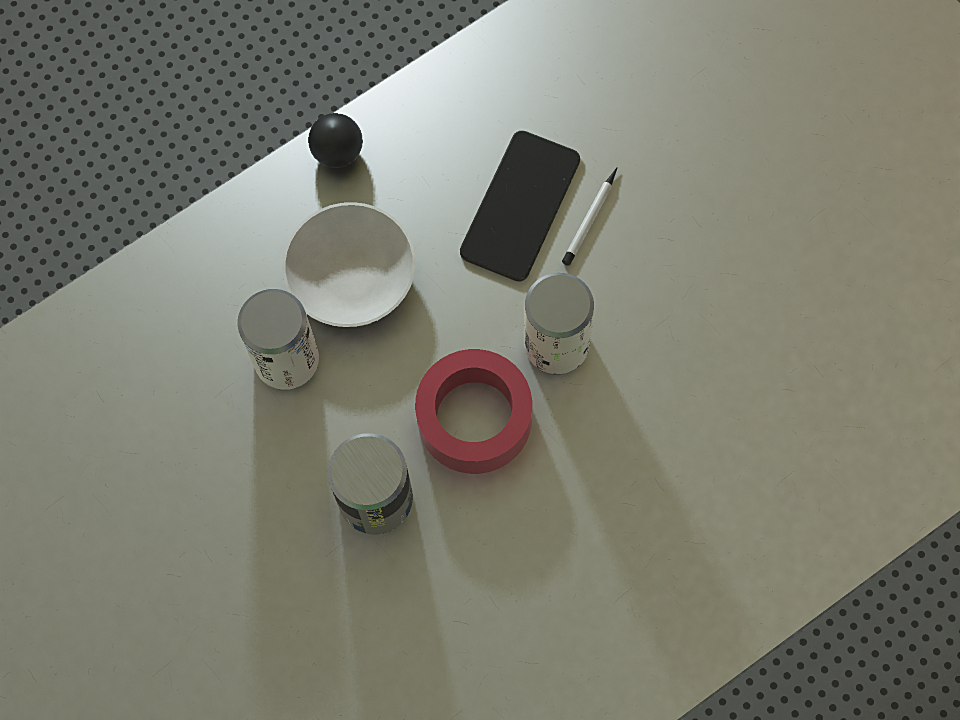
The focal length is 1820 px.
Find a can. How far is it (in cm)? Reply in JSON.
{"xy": [371, 483], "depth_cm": 168.9}
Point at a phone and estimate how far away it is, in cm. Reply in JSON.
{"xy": [520, 205], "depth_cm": 188.3}
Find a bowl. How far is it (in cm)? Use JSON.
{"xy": [349, 264], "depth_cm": 187.1}
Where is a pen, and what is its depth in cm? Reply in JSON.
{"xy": [588, 220], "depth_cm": 187.5}
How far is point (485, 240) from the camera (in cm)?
187.2
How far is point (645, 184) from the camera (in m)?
1.897
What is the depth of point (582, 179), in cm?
190.0
